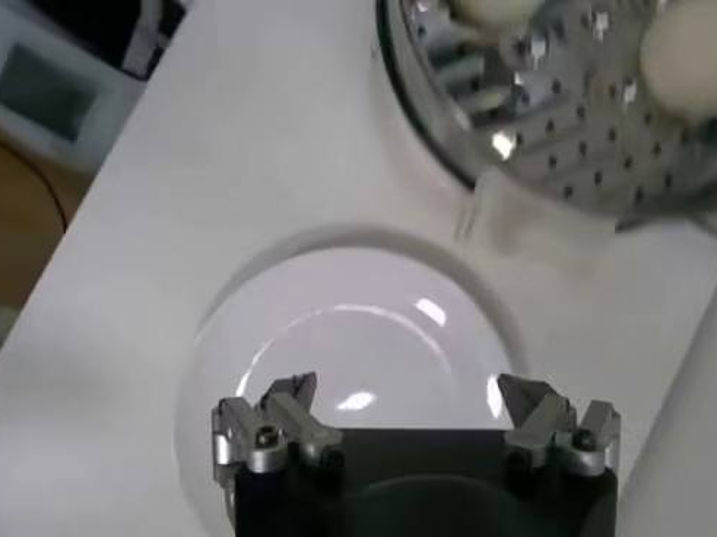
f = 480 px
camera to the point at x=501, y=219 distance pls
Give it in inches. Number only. 18.3
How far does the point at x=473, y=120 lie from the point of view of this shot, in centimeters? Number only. 31.8
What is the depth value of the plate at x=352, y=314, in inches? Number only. 17.6
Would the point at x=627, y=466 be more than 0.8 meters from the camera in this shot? no
